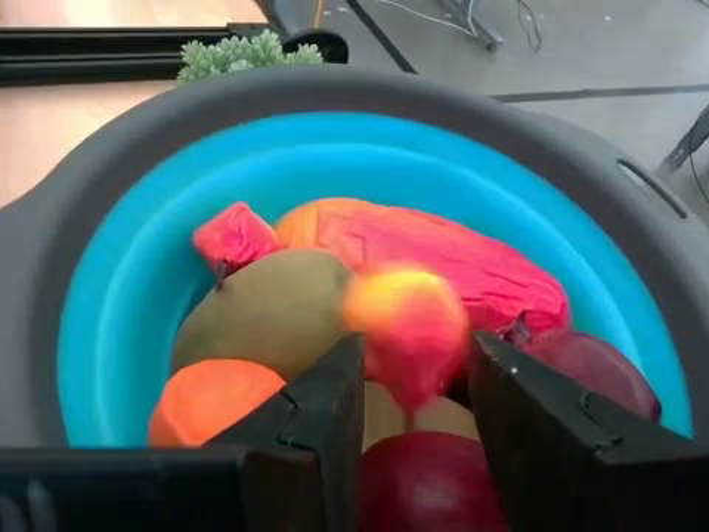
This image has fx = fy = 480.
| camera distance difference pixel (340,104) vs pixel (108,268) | 6 centimeters |
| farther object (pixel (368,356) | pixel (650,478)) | Pixel (368,356) |
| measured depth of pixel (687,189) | 225 centimeters |
